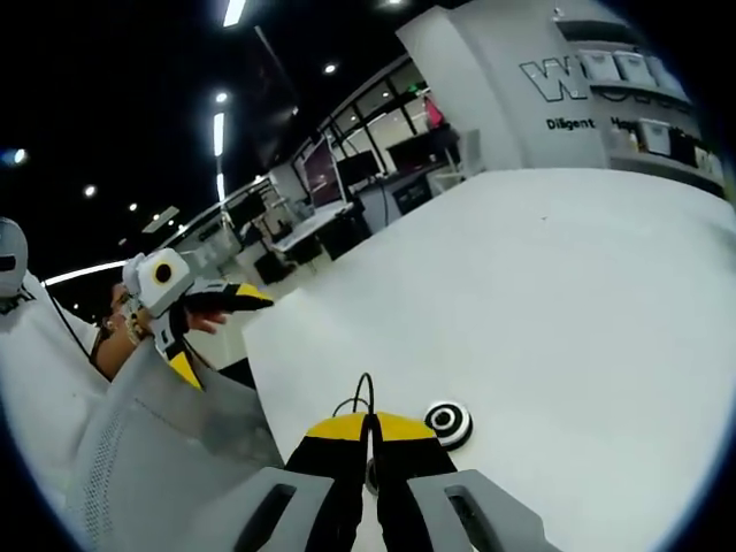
Quick one: depth of pixel (527,404)? 0.16 m or so.
Find the distance between pixel (280,353) and pixel (407,175). ~2.13 m
Between pixel (395,86) and pixel (224,175), how far is it? It comes to 3.53 m.
Along the viewing direction, how far away is pixel (247,219)? 3.21 m, roughly.
Please determine whether pixel (280,353) is closer to the camera than pixel (224,175). yes
